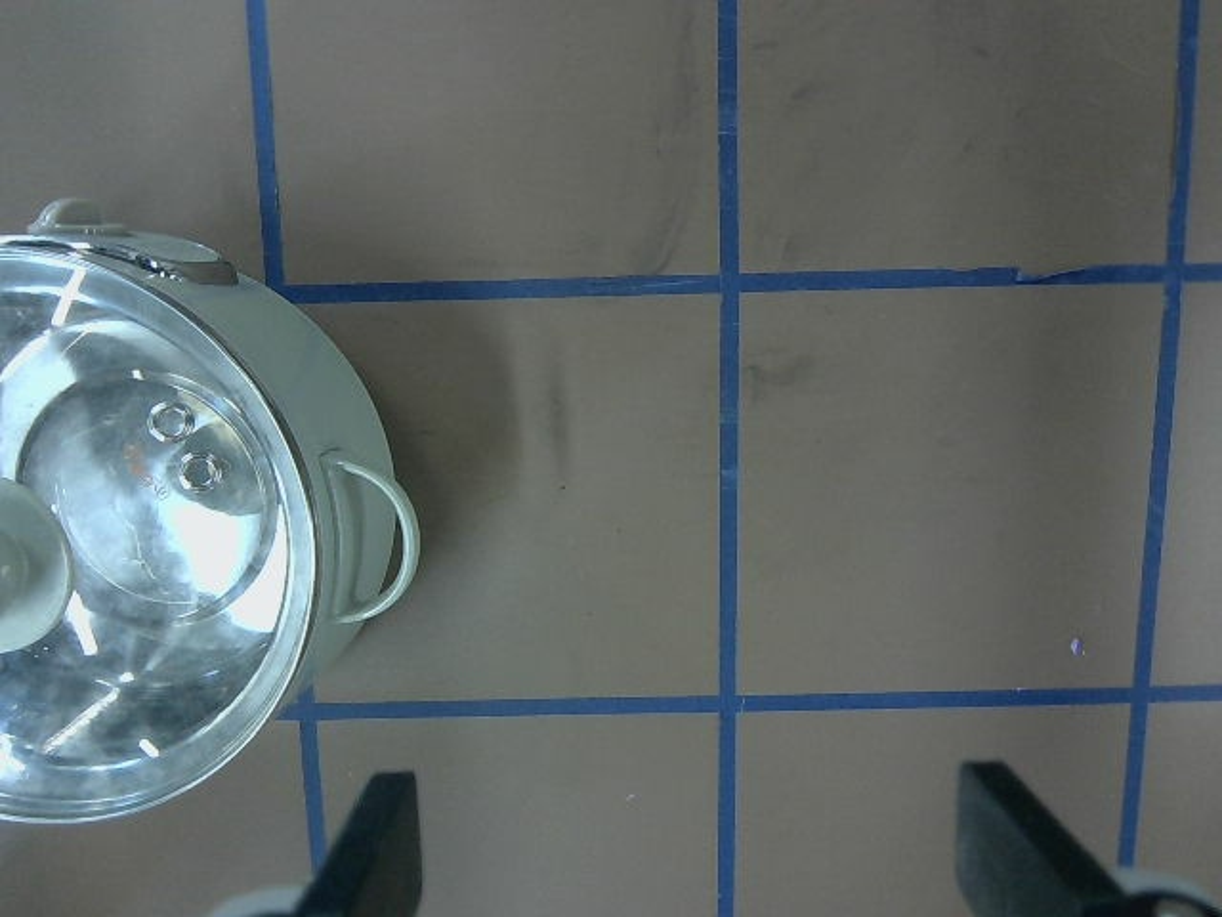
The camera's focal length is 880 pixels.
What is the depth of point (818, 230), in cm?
46.7
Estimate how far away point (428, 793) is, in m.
0.521
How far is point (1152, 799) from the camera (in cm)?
51.9
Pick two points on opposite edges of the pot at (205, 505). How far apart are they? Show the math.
Physical size: about 22.3 cm
Edges: (210, 251), (210, 774)
Size in the image = 774 - 251 = 523 px
